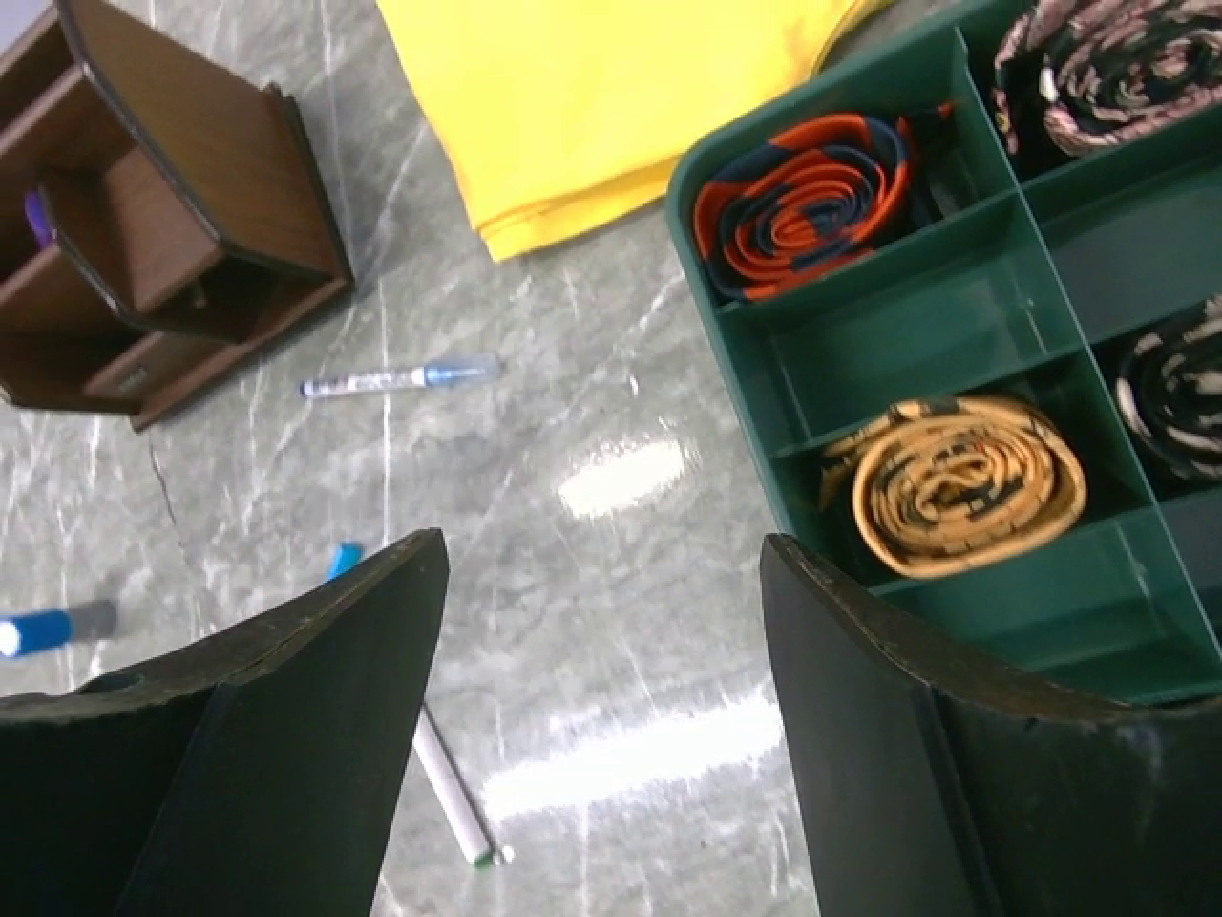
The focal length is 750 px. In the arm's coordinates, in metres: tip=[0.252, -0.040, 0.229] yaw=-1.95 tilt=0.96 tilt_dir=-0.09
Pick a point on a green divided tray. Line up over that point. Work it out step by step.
Green divided tray: pixel (1024, 291)
Where the gripper would land: (798, 504)
Error right in the picture ≈ 0.096 m
Error up in the picture ≈ 0.091 m
Picture right, in the arm's axes = (cos(yaw), sin(yaw)) = (cos(-1.95), sin(-1.95)) = (-0.370, -0.929)
Picture up, in the arm's axes = (-sin(yaw), cos(yaw)) = (0.929, -0.370)
Move = error right · picture right + error up · picture up = 0.096 · (-0.370, -0.929) + 0.091 · (0.929, -0.370) = (0.049, -0.123) m
Target = tip + move = (0.252, -0.040) + (0.049, -0.123) = (0.301, -0.163) m
Length of the move = √(0.049² + (-0.123)²) = 0.132 m
Already lined up (within 0.02 m)? 0.132 ≥ 0.02, so no
